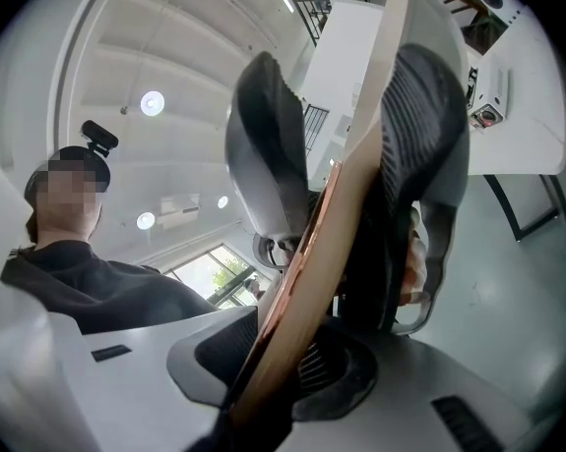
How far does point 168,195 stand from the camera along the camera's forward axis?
3.96 meters

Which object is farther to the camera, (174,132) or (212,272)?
(212,272)

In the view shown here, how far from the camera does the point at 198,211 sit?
16.539 feet

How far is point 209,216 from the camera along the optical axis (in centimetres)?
553.7

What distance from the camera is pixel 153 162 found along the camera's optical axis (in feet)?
10.69

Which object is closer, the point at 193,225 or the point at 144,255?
the point at 144,255

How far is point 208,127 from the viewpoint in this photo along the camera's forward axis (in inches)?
166.90

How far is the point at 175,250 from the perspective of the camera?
4.25 metres

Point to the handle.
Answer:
(324, 249)

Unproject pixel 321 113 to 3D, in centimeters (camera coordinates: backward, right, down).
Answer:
(-447.6, 136.1, -393.0)

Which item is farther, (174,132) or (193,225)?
(193,225)

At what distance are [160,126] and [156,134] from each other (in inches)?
10.64

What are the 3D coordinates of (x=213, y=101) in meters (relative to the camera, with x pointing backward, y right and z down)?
(-3.917, -2.285, -4.241)

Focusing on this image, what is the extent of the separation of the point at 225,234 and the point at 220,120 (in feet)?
15.08

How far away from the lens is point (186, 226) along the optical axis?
15.608 feet

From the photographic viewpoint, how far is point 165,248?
4.12 m

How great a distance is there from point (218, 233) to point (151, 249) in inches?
104.55

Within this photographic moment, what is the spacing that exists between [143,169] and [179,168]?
114.2cm
